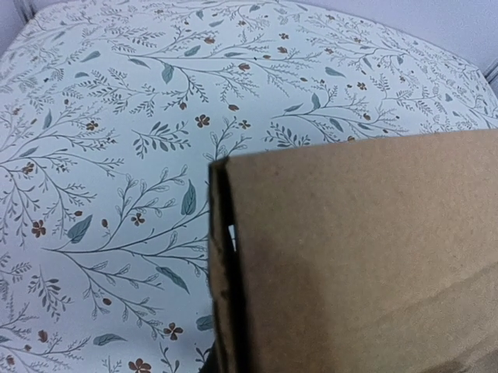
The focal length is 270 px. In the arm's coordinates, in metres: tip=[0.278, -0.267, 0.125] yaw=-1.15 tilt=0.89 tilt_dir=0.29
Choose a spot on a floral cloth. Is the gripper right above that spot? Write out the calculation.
Floral cloth: at (127, 93)
Where the gripper would land: (224, 308)
Gap right in the picture ≈ -0.127 m
Gap up in the picture ≈ 0.226 m
Picture right, in the arm's axes = (cos(yaw), sin(yaw)) = (cos(-1.15), sin(-1.15)) = (0.408, -0.913)
Picture up, in the arm's axes = (-sin(yaw), cos(yaw)) = (0.913, 0.408)
Move = gap right * picture right + gap up * picture up = -0.127 * (0.408, -0.913) + 0.226 * (0.913, 0.408) = (0.155, 0.208) m
Target = tip + move = (0.278, -0.267) + (0.155, 0.208) = (0.433, -0.059) m
Length of the move = sqrt(0.155^2 + 0.208^2) = 0.259 m
Lined up (within 0.02 m)? 0.259 >= 0.02, so no
